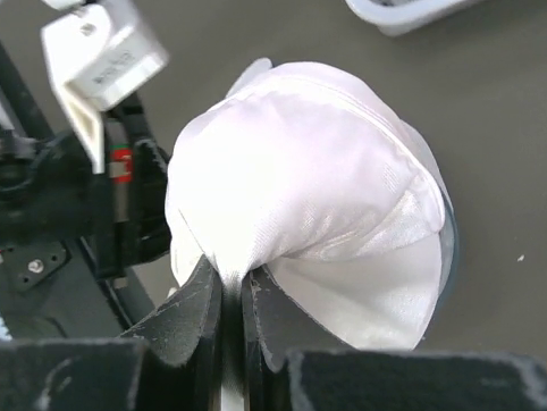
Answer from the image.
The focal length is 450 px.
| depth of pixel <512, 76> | 16 in |
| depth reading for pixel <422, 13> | 13 in |
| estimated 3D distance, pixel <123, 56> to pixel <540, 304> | 15 in |
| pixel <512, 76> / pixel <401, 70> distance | 4 in |
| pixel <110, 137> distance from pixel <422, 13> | 10 in |
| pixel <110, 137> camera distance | 8 in |
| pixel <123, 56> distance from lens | 7 in |
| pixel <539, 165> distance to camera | 16 in |
